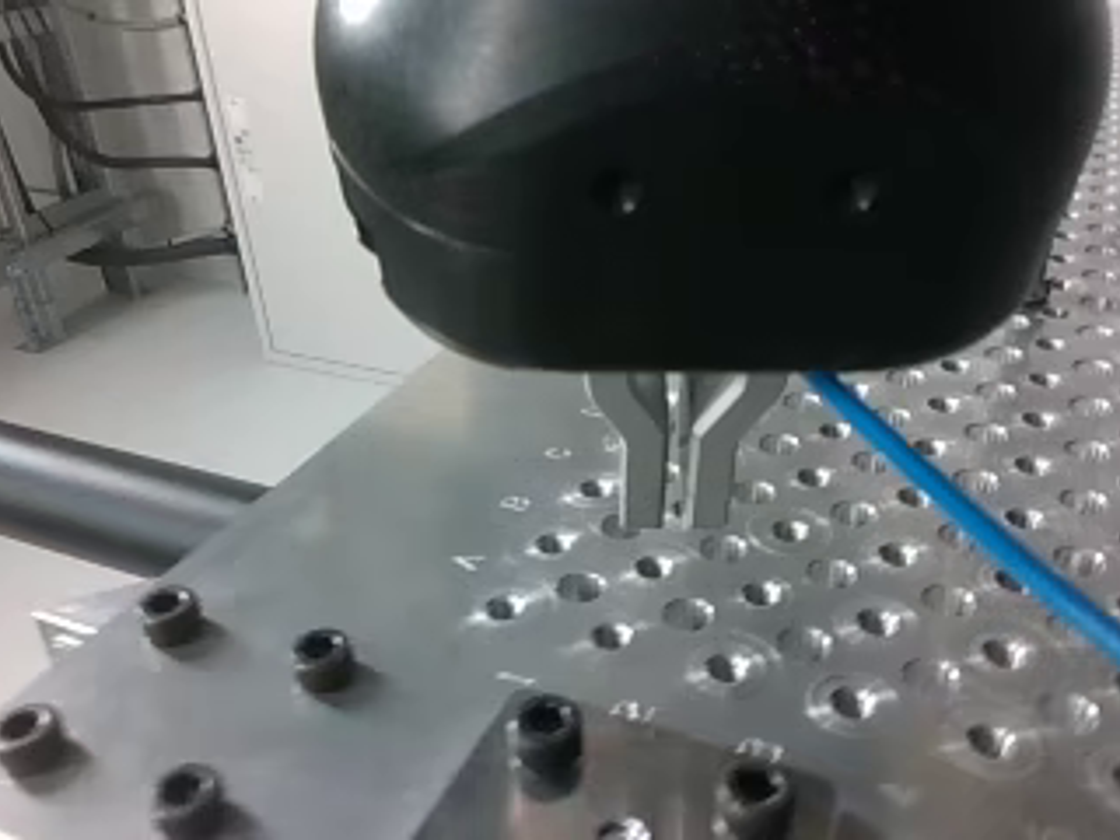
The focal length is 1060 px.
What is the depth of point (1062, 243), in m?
0.323
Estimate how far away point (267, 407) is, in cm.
162.6
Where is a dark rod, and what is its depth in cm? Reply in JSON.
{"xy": [117, 509], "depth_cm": 26.5}
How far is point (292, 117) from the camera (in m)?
1.521
